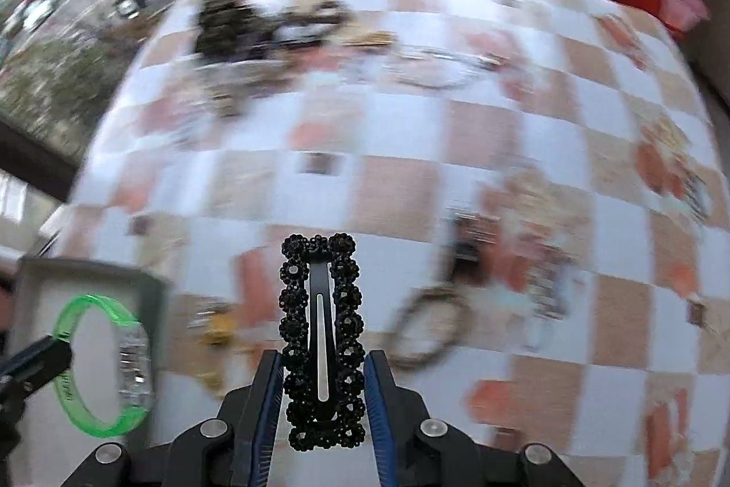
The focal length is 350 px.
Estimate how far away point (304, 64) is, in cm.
31.0
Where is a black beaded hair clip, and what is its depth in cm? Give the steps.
Location: (319, 422)
Edges: (317, 235), (326, 448)
Apparent size = √((326 − 317)² + (448 − 235)²) = 213 px
Physical size ≈ 8.0 cm
Depth = focal length × physical size / apparent size = 350 × 8.0 / 213 = 13.1 cm
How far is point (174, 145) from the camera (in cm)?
32.2
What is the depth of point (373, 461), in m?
0.216
